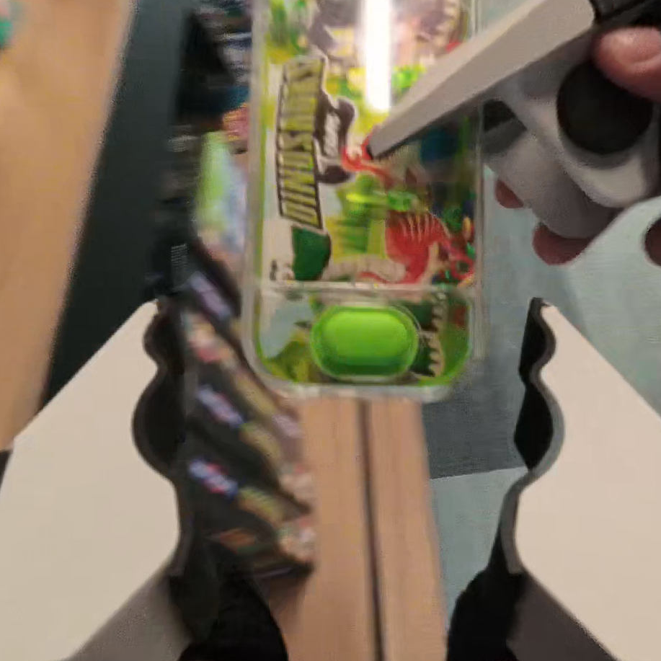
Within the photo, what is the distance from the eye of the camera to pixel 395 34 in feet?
0.574

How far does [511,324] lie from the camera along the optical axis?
151.8 centimetres

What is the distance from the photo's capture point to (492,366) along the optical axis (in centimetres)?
147.3

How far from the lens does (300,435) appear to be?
770 mm

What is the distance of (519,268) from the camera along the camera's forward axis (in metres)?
1.603

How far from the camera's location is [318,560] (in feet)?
2.229

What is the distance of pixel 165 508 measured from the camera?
0.079 meters

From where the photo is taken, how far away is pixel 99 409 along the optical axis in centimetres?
9.9
